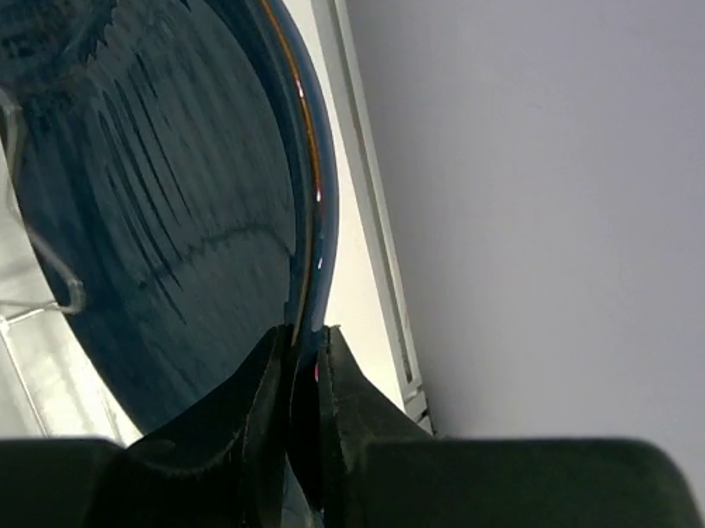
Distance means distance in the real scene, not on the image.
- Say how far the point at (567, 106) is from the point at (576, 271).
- 11.6cm
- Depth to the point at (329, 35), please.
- 41.1cm
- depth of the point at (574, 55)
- 34.4cm
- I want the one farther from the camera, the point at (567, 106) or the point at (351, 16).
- the point at (351, 16)
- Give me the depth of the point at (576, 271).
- 40.2cm
